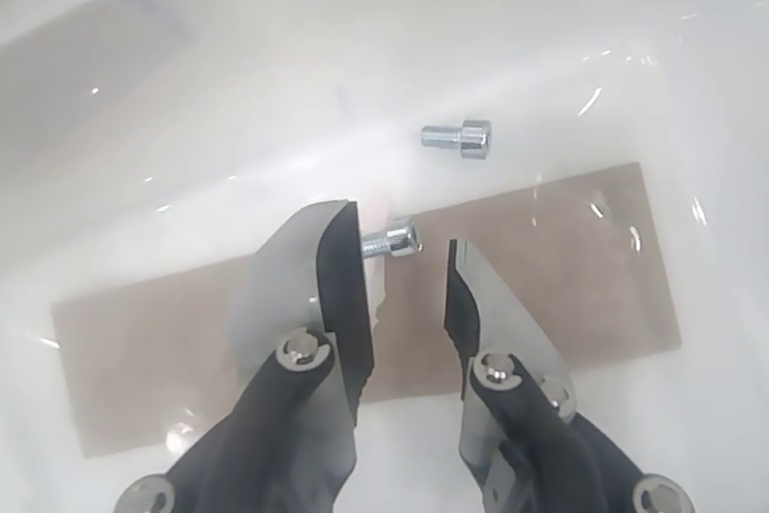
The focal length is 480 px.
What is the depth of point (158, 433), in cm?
17.2
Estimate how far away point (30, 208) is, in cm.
18.0
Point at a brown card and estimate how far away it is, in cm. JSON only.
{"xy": [146, 360], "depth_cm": 17.3}
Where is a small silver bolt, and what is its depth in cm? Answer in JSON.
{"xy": [470, 136], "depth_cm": 15.7}
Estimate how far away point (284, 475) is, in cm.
7.5
